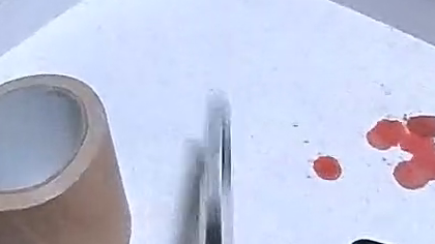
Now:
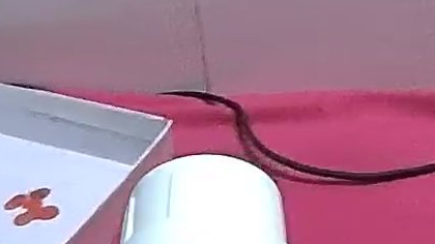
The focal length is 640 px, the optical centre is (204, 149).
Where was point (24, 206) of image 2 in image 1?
[404, 146]
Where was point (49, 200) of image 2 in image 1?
out of view
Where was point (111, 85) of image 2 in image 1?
out of view
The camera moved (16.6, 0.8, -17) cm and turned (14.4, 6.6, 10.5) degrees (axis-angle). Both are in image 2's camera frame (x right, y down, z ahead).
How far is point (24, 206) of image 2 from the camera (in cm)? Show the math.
Same point in image 1: (404, 146)
Lens distortion: too large to triangulate
Estimated depth ≈ 39.8 cm
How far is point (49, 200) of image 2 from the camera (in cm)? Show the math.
Same point in image 1: out of view, so can't triangulate
Estimated depth ≈ 39.9 cm
